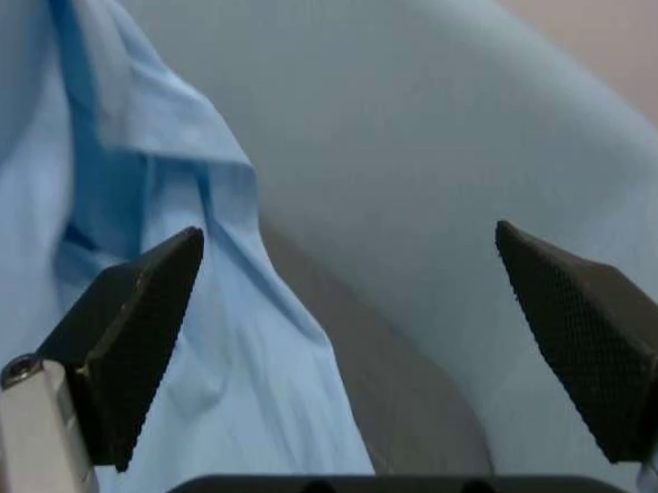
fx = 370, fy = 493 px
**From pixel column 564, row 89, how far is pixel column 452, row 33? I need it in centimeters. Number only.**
15.4

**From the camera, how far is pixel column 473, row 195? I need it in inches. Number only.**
20.6

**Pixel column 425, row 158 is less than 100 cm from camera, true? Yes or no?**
yes

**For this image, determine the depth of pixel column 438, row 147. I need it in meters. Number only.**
0.522

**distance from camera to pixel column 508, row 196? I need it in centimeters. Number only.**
51.2

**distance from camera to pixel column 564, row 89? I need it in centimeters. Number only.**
47.8

